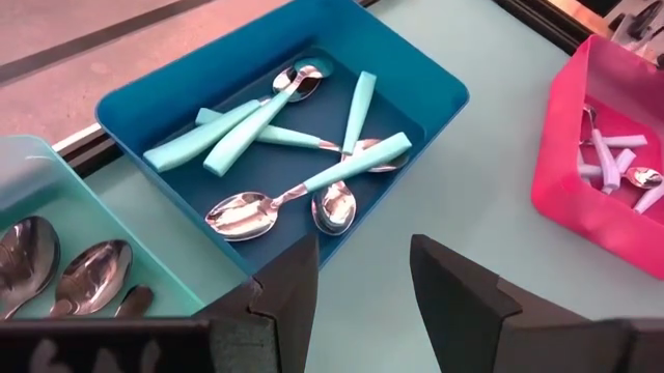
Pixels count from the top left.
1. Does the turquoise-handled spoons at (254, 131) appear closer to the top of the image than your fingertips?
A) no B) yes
B
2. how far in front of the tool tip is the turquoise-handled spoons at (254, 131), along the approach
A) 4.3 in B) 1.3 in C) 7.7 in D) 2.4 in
C
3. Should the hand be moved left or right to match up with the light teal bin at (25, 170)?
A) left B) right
A
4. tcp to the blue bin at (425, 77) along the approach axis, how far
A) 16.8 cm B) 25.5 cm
B
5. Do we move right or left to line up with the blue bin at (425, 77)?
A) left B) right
B
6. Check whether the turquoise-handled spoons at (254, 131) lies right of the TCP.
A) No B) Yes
A
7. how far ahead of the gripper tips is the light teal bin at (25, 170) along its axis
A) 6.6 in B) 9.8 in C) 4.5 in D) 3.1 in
C
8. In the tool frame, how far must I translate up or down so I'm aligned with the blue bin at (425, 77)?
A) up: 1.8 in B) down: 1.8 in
A
